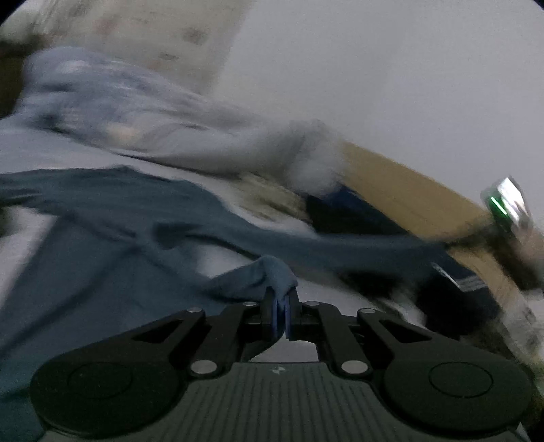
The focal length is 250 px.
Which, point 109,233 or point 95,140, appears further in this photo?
point 95,140

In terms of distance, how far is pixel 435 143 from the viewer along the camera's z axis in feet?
3.61

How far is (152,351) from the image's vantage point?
0.200ft

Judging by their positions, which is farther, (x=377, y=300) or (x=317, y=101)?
(x=317, y=101)

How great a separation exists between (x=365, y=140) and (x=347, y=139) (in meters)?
0.14

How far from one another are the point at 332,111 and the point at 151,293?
61.94 inches

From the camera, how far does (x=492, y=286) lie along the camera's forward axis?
2.397 feet

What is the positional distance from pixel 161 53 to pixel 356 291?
1378mm

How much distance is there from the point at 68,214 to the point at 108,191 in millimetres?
129

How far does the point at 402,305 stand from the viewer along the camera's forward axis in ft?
1.92

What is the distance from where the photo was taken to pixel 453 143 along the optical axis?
1013 millimetres

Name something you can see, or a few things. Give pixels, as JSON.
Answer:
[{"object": "teal-blue long-sleeved garment", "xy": [112, 211]}]

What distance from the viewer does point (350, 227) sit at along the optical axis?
0.64 m

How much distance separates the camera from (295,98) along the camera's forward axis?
136.4cm

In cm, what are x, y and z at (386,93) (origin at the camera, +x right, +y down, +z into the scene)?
(71.6, -93.3, 141.2)

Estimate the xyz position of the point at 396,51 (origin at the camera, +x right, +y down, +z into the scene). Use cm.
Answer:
(83.9, -129.6, 133.0)

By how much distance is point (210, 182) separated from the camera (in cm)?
79.1

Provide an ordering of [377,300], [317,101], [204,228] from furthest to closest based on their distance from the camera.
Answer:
[317,101], [377,300], [204,228]
